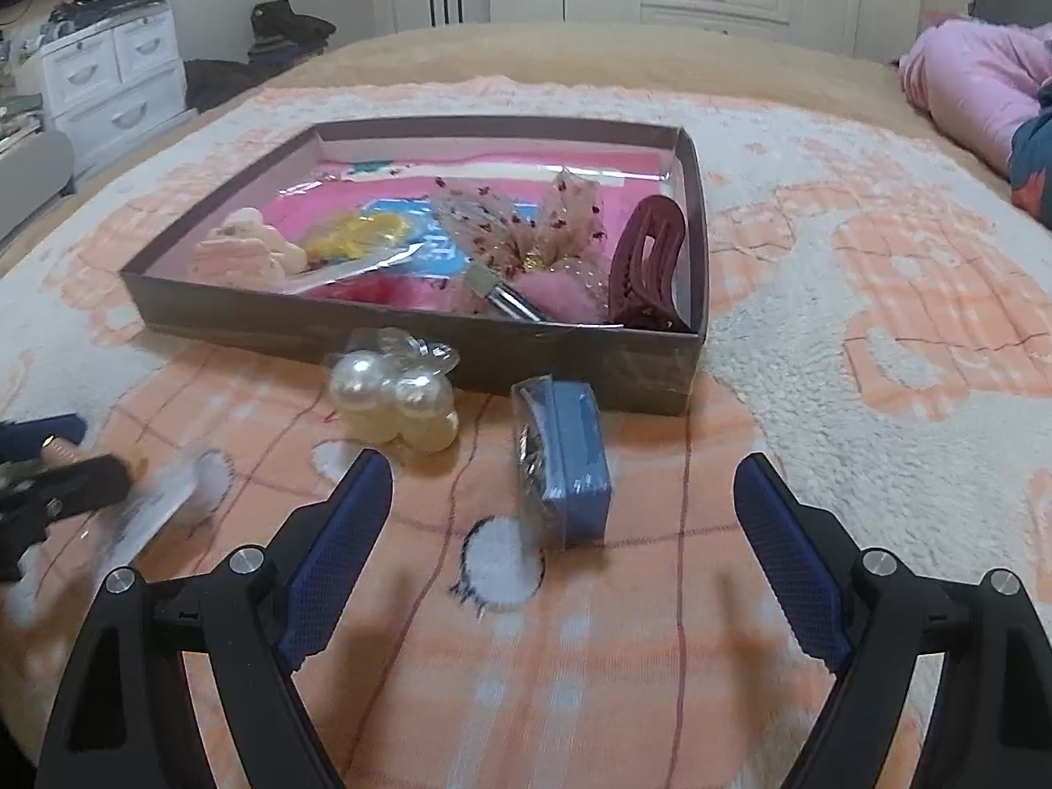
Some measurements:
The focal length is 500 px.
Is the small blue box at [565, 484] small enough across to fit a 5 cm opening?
yep

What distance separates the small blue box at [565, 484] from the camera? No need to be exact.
12 cm

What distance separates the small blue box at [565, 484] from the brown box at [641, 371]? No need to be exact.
6 cm

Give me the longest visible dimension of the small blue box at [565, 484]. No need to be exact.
5 cm

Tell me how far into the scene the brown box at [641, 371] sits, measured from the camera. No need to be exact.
17 cm

